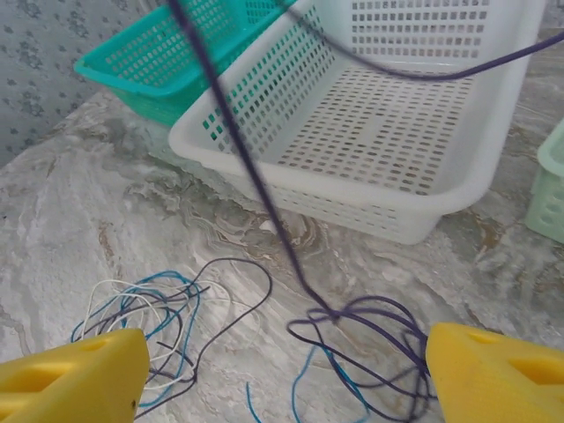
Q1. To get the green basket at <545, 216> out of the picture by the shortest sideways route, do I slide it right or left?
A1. right

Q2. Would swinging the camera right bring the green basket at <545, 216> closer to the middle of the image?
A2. yes

